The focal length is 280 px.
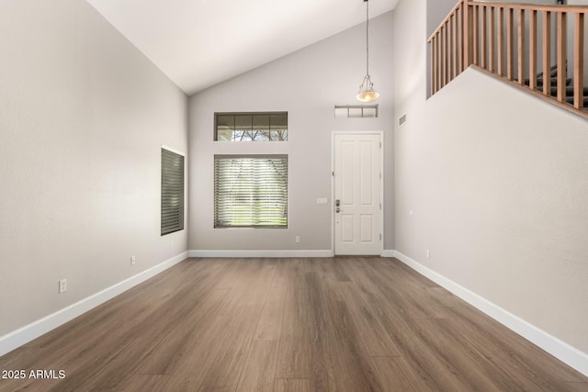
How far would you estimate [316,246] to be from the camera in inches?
221

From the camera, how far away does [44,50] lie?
7.97ft

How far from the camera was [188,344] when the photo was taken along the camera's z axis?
2.21 m

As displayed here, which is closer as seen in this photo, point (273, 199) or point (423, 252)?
point (423, 252)

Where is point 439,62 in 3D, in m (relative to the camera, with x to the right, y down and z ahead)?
(2.03, -1.86, 3.88)

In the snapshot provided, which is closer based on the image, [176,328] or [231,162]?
[176,328]

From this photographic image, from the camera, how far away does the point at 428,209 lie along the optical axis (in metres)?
4.14

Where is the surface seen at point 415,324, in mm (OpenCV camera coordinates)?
(1125, 1189, 2564)

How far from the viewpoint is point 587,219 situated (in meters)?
1.87

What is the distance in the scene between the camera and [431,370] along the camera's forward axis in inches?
73.3

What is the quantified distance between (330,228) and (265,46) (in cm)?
366

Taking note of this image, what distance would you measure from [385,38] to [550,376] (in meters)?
5.90

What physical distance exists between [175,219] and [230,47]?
10.5 ft

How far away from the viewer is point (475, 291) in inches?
119

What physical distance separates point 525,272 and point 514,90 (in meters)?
1.61

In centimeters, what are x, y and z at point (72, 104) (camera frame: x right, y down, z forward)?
(-219, -91, 273)

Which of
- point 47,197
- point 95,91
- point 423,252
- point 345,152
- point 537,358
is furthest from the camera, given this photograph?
point 345,152

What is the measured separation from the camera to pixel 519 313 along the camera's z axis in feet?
7.95

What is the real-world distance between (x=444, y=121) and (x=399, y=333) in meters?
2.74

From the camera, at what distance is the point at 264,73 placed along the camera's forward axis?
5723 mm

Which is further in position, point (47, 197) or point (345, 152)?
point (345, 152)

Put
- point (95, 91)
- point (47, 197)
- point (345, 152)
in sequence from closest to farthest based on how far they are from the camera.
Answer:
point (47, 197) < point (95, 91) < point (345, 152)

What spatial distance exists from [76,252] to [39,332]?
73 centimetres
